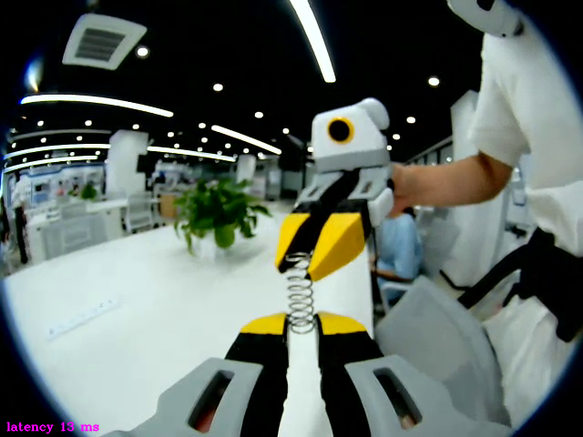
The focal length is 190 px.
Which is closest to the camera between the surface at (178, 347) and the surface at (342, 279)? surface at (178, 347)
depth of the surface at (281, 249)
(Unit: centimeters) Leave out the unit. 12.2
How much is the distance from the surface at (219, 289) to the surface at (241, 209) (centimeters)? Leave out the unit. 27.4
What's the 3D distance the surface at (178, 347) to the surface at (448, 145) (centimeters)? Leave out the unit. 512.8
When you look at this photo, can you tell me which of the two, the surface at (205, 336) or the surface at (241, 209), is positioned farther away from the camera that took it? surface at (241, 209)
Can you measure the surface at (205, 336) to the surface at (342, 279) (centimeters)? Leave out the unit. 43.3
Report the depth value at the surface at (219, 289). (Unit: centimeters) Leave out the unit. 47.8
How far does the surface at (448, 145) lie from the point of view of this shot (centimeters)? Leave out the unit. 318.0
